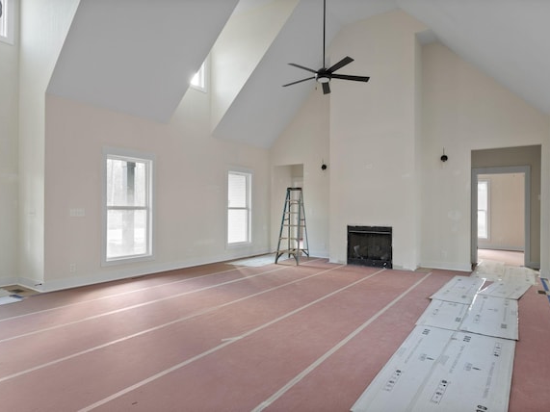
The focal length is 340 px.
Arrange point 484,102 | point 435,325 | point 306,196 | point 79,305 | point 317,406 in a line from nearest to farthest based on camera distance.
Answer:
point 317,406
point 435,325
point 79,305
point 484,102
point 306,196

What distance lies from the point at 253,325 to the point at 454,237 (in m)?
5.21

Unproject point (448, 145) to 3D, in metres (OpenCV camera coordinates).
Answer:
(3.60, -1.25, 7.10)

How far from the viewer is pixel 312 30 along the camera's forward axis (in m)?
7.26

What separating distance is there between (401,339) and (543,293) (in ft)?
10.9

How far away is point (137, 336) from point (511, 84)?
6983 millimetres

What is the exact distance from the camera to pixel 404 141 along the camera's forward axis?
22.7 ft

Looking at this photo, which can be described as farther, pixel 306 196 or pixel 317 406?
pixel 306 196

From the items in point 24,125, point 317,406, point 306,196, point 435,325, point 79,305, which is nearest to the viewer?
point 317,406

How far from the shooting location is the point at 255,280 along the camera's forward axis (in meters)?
5.89

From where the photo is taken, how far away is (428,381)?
246 centimetres

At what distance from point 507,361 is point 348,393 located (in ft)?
4.84

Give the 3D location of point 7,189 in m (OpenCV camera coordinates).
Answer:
(-4.19, -0.26, 5.43)

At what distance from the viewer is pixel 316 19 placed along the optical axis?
279 inches

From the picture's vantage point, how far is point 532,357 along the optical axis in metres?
2.90

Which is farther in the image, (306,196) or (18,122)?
(306,196)

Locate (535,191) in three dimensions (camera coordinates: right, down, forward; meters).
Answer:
(5.57, -0.32, 7.31)

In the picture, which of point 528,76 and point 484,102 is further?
point 484,102

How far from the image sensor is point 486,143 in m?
6.74

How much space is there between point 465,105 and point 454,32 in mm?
1708

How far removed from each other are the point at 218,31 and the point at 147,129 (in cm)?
216

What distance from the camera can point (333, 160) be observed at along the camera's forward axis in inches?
309

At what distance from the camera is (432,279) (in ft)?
19.7
